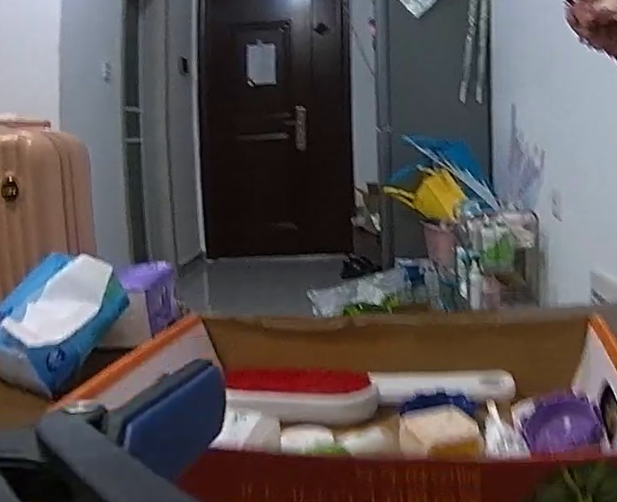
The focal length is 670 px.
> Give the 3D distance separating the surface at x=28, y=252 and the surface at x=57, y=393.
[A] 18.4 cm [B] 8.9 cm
[A]
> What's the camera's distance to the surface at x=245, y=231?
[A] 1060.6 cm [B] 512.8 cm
[B]
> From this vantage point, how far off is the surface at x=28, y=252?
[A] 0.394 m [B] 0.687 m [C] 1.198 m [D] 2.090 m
[B]
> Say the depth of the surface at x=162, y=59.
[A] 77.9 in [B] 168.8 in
[B]
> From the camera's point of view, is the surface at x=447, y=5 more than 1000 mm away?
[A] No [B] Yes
[B]
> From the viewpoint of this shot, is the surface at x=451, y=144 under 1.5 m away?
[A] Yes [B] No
[B]
